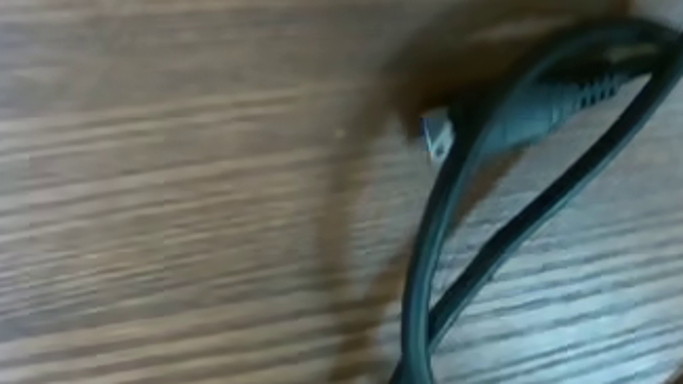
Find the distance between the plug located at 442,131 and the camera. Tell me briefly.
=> 0.141 m from the camera.
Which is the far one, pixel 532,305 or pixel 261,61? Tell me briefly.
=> That would be pixel 532,305.
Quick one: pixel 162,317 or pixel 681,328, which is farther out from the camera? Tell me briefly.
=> My answer is pixel 681,328.
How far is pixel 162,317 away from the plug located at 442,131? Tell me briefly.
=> Straight line: 0.067 m.
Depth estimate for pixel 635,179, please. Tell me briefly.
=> I'd say 0.166 m.
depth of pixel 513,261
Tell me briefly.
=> It's roughly 0.161 m from the lens.
